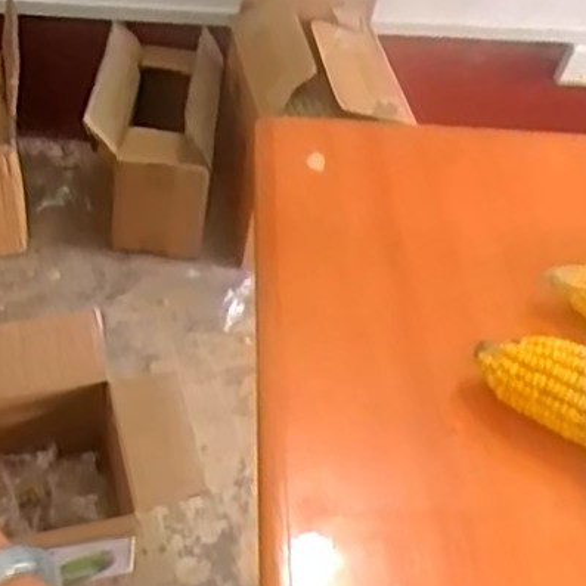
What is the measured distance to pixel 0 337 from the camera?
103.7cm

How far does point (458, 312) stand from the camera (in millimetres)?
589

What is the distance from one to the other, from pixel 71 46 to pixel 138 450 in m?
0.671

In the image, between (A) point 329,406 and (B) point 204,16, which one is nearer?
(A) point 329,406

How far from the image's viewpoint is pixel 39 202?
4.695ft

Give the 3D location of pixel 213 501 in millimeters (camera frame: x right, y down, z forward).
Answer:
(-111, 284, 1228)

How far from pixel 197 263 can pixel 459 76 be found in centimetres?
55.7

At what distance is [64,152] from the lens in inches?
61.44

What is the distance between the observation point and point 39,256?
55.03 inches

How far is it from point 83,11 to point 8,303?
47.7cm

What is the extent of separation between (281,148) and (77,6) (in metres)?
0.855

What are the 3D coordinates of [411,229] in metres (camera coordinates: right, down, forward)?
(0.079, -0.043, 0.598)

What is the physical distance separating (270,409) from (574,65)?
1210mm

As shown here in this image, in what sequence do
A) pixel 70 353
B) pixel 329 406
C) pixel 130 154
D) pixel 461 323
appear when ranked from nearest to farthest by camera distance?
pixel 329 406
pixel 461 323
pixel 70 353
pixel 130 154

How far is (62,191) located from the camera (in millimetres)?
1423

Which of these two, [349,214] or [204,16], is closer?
[349,214]

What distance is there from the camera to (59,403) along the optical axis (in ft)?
3.577

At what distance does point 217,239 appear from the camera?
4.583 ft

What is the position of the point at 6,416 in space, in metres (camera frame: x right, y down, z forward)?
(-0.358, 0.155, 1.086)

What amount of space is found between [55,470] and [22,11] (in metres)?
0.716

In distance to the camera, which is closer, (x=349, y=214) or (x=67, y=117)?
(x=349, y=214)

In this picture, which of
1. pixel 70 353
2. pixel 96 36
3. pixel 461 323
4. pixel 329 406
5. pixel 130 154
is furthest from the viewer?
pixel 96 36

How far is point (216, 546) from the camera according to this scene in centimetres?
118.7
